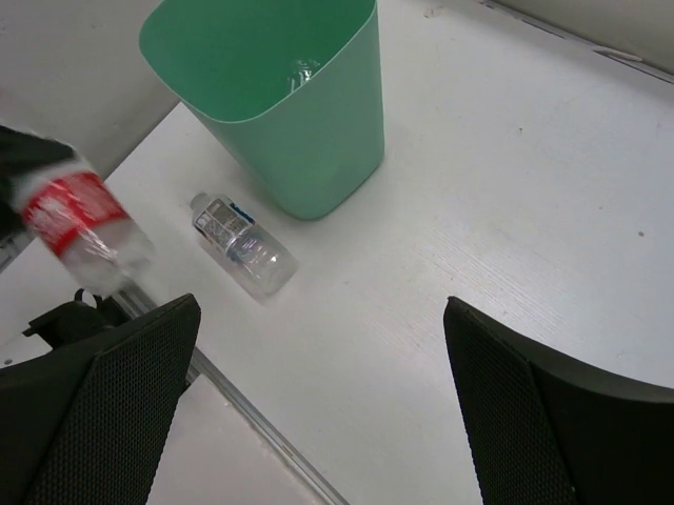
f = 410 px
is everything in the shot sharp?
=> no, the thing at the left edge is blurry while most of the rest is fairly clear.
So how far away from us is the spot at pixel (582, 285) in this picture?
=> Approximately 499 mm.
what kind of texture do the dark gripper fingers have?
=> a fine ridged or grid-like texture
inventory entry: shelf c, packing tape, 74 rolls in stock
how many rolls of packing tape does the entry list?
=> it lists 74 rolls of packing tape.
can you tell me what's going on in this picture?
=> a clear plastic bottle lies on a white surface next to a green bin, with another bottle with a red and white label held up at the left and dark gripper fingers in the foreground.
